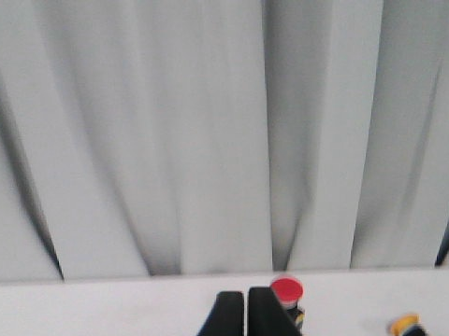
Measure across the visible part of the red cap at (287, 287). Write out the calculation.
Actual size ≈ 3.4 cm
Endpoints: (280, 277), (296, 301)
Apparent size = √((296 − 280)² + (301 − 277)²) = 29 px
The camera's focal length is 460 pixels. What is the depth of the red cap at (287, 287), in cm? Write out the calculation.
Depth = focal length × actual size / apparent size = 460 × 3.4 / 29 = 53.9 cm
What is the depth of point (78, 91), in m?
0.460
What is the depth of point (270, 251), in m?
0.615
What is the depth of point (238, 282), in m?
0.627
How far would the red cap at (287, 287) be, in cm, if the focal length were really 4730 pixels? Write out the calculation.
Depth = focal length × actual size / apparent size = 4730 × 3.4 / 29 = 554.6 cm
